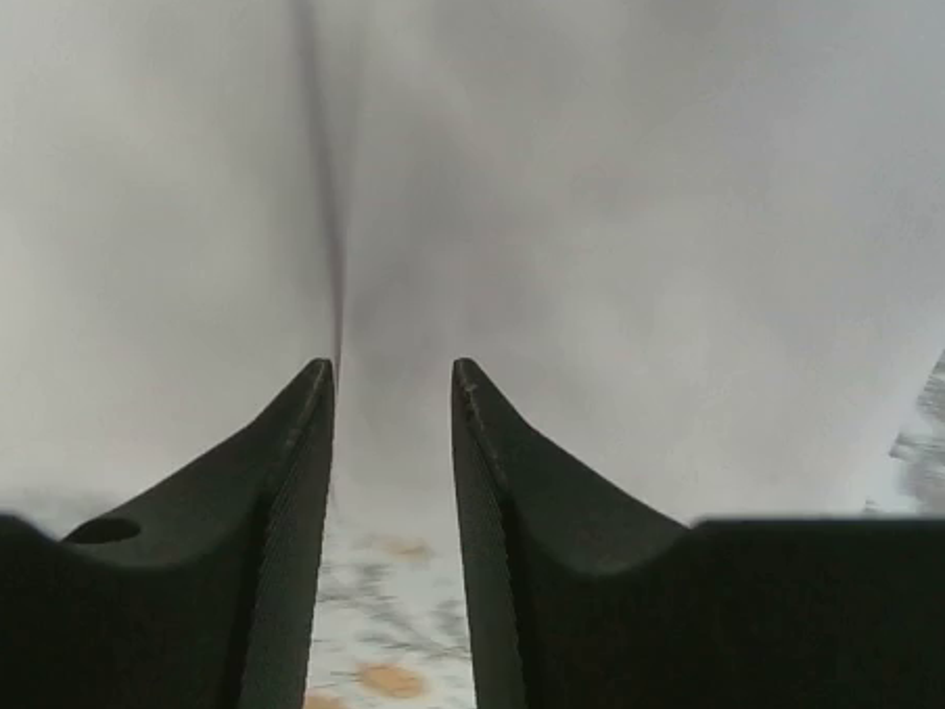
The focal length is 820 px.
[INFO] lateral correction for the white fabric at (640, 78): Right.
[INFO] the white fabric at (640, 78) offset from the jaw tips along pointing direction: 3.0 cm.
